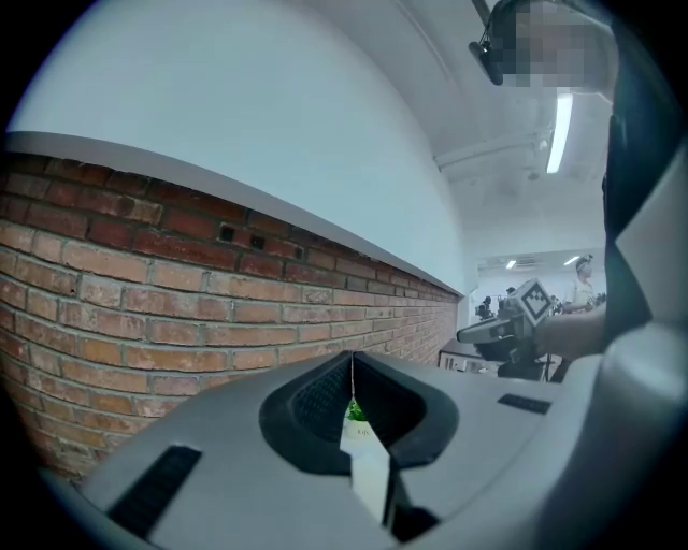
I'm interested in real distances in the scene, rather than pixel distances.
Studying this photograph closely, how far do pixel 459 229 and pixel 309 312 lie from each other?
2806mm

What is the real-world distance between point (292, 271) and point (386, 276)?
0.50 metres

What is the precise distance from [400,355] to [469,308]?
2.48m

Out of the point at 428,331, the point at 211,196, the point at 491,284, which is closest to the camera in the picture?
the point at 211,196

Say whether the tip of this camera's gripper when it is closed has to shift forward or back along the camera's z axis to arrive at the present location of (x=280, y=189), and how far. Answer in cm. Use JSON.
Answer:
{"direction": "forward", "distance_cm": 16.4}

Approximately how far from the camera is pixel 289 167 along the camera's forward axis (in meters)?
0.29

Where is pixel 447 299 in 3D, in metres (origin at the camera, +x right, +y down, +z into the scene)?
(1.306, 0.321, 1.911)

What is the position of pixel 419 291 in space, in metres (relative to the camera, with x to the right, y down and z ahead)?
(0.535, 0.126, 1.139)

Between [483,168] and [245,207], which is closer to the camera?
[245,207]

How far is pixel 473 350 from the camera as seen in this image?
1.47 m

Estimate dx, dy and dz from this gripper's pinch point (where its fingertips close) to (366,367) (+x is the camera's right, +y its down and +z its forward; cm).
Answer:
(0.3, 0.4, -1.8)

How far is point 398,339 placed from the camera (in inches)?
34.31

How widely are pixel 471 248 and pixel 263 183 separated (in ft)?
11.30

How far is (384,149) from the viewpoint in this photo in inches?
23.26

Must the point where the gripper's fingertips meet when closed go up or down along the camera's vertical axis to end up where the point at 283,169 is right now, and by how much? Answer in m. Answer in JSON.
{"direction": "up", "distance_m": 0.263}

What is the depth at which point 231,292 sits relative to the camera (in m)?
0.33

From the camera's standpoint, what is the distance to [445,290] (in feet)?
5.94

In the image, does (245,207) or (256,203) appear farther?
(245,207)

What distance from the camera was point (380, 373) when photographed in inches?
3.09

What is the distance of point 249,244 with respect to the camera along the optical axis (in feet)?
1.18

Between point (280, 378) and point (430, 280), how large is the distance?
48.25 inches

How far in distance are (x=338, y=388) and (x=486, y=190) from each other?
365.1cm

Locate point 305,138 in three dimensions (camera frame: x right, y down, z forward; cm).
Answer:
(-9.9, -32.5, 31.2)

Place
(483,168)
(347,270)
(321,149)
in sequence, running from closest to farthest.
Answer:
(321,149) → (347,270) → (483,168)

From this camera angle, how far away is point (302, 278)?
1.526 feet

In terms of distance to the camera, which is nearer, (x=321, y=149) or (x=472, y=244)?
(x=321, y=149)

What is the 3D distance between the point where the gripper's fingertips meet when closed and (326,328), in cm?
43.2
